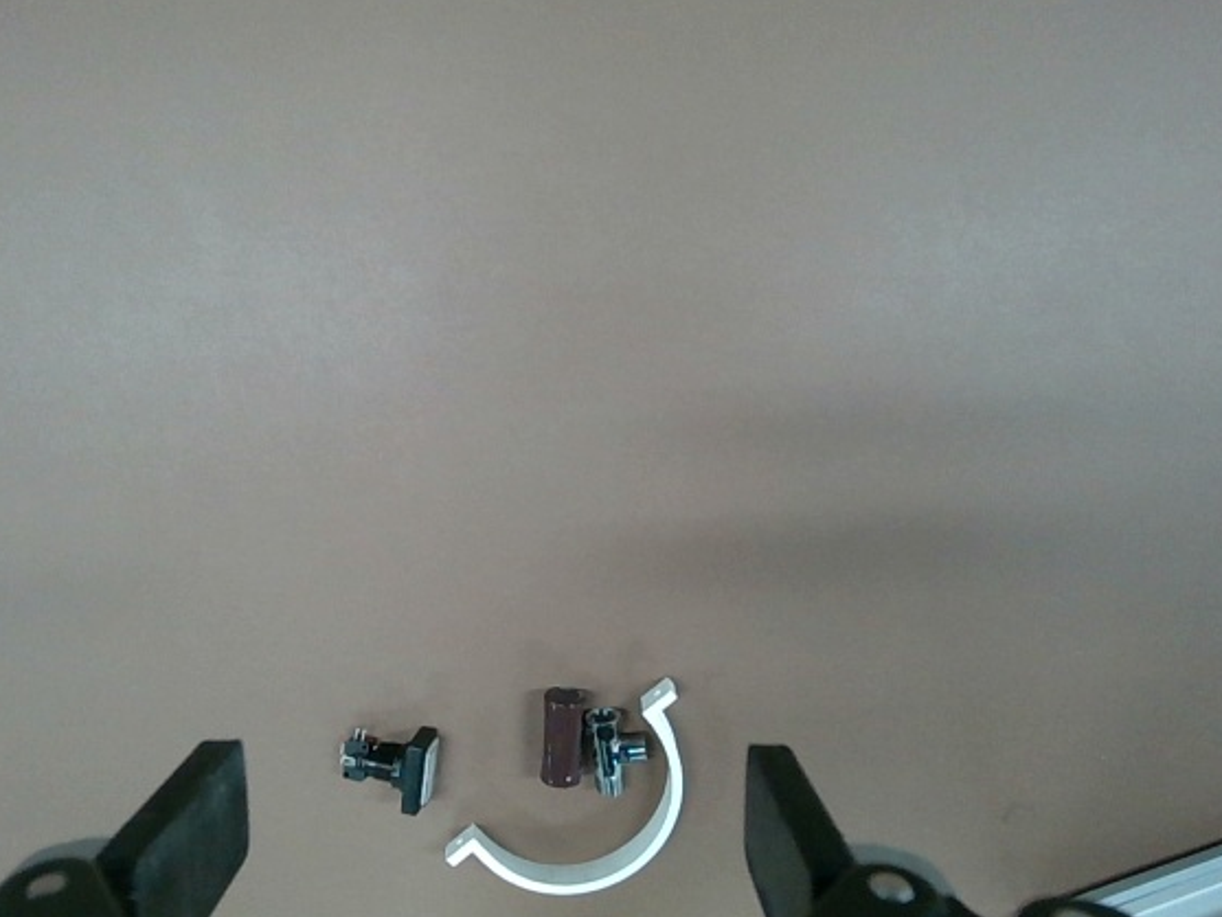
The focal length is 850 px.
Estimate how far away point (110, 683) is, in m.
0.59
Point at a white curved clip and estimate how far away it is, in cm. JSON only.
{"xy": [553, 878], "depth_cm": 59.8}
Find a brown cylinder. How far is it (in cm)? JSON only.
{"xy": [564, 703], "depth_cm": 57.2}
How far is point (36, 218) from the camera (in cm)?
54.4
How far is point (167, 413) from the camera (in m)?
0.56
